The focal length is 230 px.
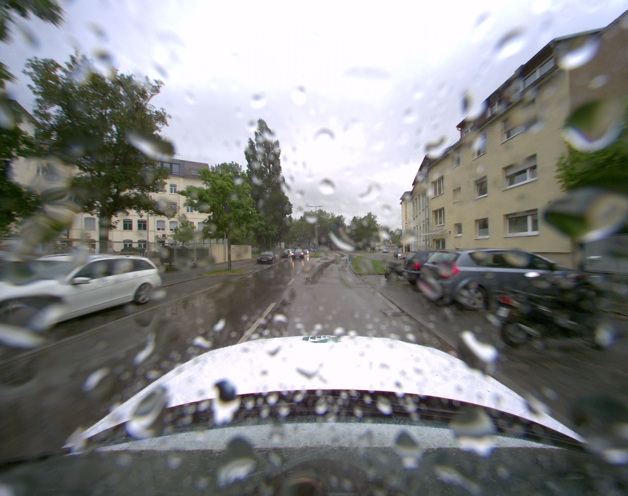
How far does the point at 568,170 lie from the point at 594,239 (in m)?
2.86

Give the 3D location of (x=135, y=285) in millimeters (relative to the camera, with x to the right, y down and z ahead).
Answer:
(-5064, 1060, 6501)

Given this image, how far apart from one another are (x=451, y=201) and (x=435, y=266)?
596 inches

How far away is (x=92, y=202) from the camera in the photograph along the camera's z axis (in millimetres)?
13768

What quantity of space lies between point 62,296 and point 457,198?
21.4 meters

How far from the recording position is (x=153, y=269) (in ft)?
23.9

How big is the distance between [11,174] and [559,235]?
26479mm

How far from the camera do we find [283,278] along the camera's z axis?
1169 centimetres

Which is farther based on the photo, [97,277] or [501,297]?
[97,277]

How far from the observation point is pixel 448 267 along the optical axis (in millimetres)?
5780

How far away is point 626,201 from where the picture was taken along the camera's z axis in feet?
23.9

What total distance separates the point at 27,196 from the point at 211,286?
12.1 m

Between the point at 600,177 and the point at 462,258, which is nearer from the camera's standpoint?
the point at 462,258

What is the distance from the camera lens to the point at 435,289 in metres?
6.01

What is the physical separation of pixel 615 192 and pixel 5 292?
15.9m

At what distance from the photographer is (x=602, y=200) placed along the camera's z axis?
822cm

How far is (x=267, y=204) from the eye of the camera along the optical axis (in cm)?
5603

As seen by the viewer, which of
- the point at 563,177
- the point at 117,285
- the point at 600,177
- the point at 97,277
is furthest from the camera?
the point at 563,177

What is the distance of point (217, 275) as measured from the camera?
46.2ft

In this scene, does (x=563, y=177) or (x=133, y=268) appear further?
(x=563, y=177)

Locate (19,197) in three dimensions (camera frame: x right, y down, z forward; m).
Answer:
(-15.49, -2.51, 12.20)

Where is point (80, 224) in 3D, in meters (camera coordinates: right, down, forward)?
(-39.73, -3.61, 39.22)

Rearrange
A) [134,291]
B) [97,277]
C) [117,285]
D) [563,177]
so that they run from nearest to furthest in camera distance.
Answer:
1. [97,277]
2. [117,285]
3. [134,291]
4. [563,177]
